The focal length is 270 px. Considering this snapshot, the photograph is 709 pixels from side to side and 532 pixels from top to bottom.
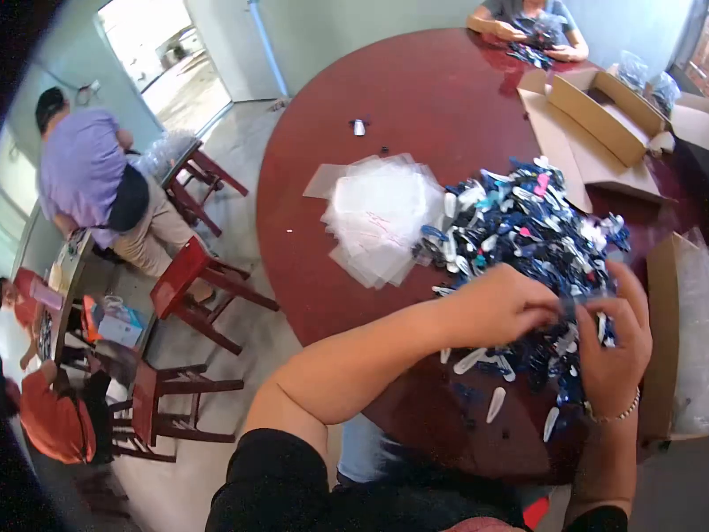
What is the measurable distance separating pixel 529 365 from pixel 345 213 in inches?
13.10

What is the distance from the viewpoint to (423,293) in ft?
1.14

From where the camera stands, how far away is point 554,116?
41.7 centimetres

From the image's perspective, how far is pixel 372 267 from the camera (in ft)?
1.23

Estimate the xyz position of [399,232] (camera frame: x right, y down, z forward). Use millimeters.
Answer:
(63, -46, 378)

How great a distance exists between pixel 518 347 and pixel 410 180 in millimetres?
292

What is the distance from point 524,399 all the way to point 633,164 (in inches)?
22.34

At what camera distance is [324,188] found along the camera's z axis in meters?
0.44

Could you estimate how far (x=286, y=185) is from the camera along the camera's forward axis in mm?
466

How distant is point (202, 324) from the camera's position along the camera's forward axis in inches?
41.51

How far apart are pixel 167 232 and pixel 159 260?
0.17 m

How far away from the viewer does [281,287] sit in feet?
1.32

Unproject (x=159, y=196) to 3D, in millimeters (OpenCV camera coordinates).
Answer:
(-893, -302, 967)

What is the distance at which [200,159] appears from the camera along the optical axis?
1412 millimetres

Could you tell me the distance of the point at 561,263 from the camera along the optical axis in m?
0.27

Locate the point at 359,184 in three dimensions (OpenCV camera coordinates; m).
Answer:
(0.006, -0.128, 0.418)
